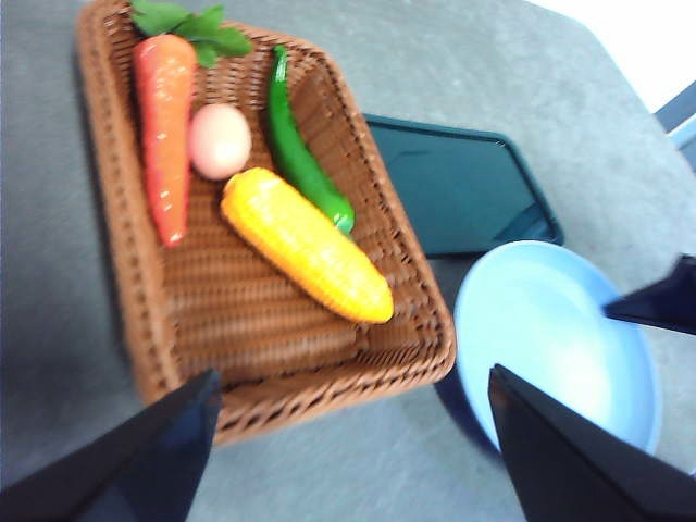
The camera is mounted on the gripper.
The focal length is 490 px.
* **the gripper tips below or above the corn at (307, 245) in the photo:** Below
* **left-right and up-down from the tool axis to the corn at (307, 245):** Left: 3.3 centimetres and down: 3.0 centimetres
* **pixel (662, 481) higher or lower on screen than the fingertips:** Lower
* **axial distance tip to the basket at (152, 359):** 9.3 centimetres
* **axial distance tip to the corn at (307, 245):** 19.5 centimetres
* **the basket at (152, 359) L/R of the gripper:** Left
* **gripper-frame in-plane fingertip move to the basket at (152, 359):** Left: 9.5 centimetres and down: 5.1 centimetres
